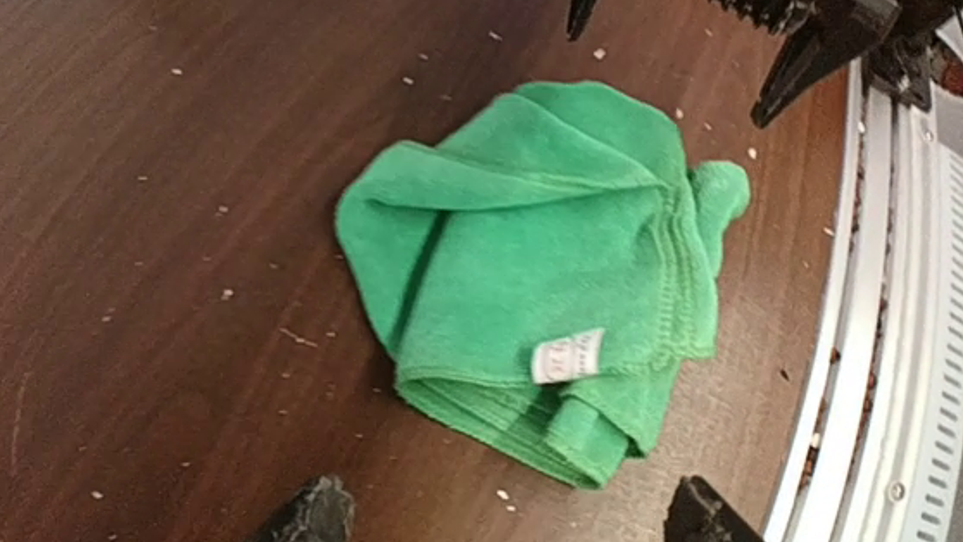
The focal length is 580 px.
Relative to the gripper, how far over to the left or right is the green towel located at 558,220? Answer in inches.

Roughly 1.0 in right for the green towel located at 558,220.

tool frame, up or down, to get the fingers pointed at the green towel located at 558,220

In the gripper's frame, the vertical direction toward the green towel located at 558,220 is down.

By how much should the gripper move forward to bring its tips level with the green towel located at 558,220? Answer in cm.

Approximately 17.3 cm.

